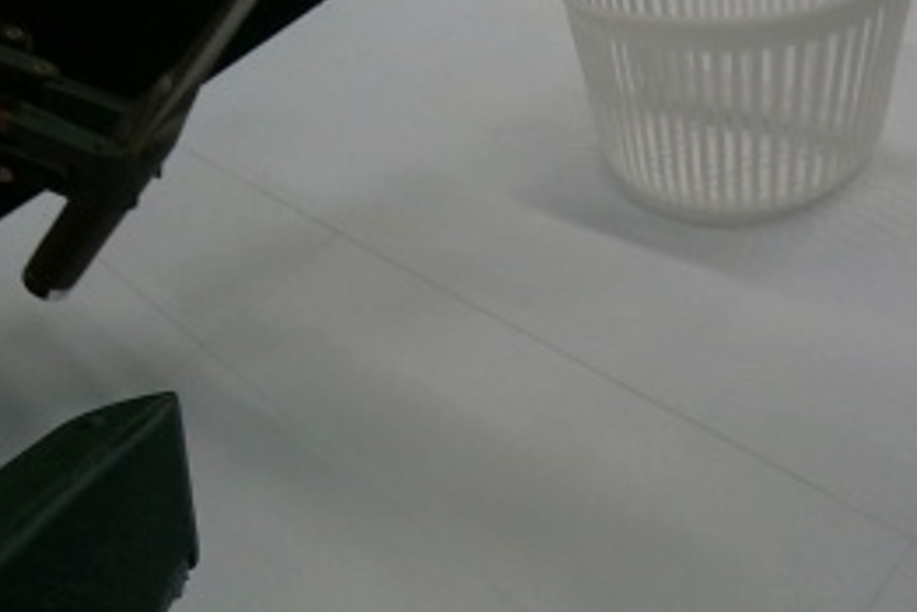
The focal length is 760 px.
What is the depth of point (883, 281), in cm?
29.5
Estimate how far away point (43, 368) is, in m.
0.402
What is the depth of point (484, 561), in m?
0.266
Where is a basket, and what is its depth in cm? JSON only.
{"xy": [736, 50], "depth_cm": 26.9}
